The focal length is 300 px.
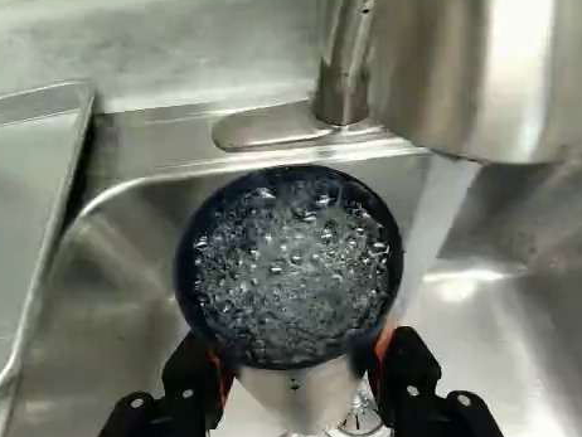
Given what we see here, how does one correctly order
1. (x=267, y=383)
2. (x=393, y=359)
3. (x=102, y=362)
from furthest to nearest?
(x=102, y=362) > (x=393, y=359) > (x=267, y=383)

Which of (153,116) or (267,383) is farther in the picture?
(153,116)

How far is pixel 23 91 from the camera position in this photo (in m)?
0.354

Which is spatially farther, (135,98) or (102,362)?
(135,98)

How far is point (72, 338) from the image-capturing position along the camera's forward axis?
239 millimetres

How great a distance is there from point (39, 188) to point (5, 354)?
16.1 cm

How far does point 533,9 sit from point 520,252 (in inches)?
15.03

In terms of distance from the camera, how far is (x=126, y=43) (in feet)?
1.081

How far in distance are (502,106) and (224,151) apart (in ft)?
0.916

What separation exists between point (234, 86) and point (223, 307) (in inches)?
12.76

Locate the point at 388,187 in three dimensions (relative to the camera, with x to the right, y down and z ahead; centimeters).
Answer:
(10.1, -3.2, 31.4)

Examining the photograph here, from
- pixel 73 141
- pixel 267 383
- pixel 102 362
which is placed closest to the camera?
pixel 267 383

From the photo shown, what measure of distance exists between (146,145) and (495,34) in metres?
0.329

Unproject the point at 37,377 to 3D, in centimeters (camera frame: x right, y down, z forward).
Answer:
(-18.4, 11.5, 20.4)

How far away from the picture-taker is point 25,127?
35.0cm

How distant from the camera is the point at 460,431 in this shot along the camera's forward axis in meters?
0.098

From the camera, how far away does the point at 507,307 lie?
14.10 inches

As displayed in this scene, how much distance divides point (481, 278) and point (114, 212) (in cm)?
43.2

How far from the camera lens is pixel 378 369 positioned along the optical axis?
132mm

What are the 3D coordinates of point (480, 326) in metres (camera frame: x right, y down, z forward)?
(0.239, 0.136, 0.356)

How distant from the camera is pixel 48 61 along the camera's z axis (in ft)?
1.100

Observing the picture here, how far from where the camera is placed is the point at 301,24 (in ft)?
1.070
